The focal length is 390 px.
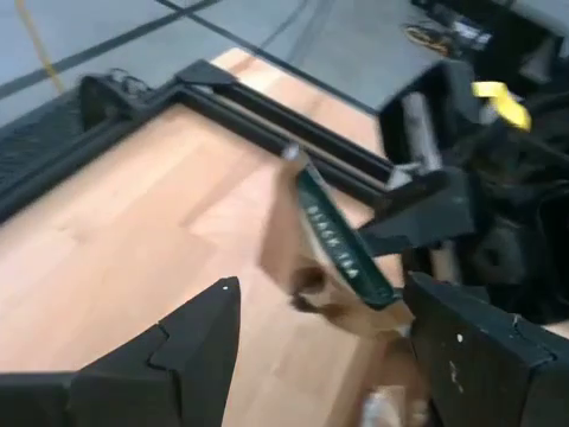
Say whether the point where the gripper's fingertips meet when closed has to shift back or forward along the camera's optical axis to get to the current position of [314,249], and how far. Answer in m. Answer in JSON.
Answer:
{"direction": "forward", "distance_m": 0.022}

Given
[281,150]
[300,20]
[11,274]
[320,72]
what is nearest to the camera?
[11,274]

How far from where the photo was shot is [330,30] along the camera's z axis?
9.343 ft

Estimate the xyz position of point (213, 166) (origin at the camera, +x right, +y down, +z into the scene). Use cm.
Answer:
(-7.8, -5.2, 42.6)

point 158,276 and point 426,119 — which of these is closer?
point 426,119

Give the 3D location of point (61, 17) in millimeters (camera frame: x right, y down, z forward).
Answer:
(-1181, -1036, 2012)

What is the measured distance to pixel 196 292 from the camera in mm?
326

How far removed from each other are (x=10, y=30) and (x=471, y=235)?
2356mm

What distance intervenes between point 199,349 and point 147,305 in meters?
0.26

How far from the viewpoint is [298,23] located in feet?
9.09

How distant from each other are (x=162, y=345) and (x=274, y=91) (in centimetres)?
52.1

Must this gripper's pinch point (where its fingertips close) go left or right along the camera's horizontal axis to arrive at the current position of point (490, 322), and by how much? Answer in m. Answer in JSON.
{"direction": "right", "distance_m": 0.030}

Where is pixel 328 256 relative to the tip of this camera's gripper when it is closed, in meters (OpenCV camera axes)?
(0.005, -0.005, 0.021)

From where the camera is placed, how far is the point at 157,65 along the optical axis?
196.9cm

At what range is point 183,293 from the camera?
322 mm

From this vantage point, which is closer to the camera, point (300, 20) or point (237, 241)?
point (237, 241)

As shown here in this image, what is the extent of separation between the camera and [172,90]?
1.516ft

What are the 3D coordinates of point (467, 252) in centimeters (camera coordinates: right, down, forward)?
(7.9, 1.7, 16.5)

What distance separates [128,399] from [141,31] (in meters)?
2.46

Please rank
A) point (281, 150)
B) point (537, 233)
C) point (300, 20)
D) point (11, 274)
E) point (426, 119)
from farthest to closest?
point (300, 20) > point (281, 150) > point (11, 274) > point (426, 119) > point (537, 233)

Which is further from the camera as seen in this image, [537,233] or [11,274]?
[11,274]

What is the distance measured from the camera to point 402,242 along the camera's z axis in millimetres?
154

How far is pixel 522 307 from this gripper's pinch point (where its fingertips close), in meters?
0.10

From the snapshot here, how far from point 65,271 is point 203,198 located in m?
0.14

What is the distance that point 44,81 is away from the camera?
1.68 metres

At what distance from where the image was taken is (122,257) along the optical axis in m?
0.33

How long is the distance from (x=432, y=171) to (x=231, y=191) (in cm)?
27.2
